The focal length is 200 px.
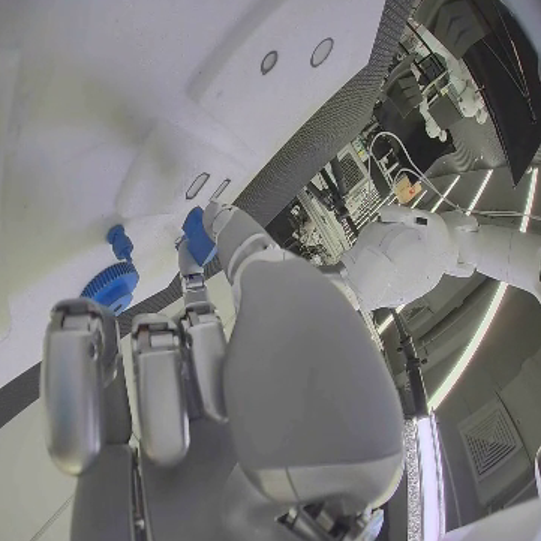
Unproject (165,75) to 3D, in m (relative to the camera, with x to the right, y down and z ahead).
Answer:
(-0.042, -0.069, 0.066)

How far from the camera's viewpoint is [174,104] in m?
0.081

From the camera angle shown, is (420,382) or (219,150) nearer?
(219,150)

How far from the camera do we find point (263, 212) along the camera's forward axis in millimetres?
467

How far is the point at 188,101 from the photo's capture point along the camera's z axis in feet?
0.282

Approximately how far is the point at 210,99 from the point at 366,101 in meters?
0.417

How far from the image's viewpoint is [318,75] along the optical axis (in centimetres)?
14.3

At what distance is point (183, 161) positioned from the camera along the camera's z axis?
117mm

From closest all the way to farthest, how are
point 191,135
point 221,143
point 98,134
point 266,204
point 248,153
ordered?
point 98,134 < point 191,135 < point 221,143 < point 248,153 < point 266,204

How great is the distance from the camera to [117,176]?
0.279 feet

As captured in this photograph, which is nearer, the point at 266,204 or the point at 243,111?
the point at 243,111

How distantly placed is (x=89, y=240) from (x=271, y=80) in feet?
0.474

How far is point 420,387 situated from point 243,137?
2.461 feet

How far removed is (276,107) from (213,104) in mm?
67

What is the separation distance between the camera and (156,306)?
0.372m

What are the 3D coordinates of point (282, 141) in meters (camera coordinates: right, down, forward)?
(0.016, -0.116, 0.216)

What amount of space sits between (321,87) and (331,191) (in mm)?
617

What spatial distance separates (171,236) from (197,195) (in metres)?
0.060

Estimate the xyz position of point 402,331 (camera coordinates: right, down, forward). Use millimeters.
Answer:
(461, 158, 620)

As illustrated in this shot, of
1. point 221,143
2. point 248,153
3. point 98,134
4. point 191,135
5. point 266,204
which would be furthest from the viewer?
point 266,204

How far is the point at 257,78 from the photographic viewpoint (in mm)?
105

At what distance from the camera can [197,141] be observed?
114 millimetres
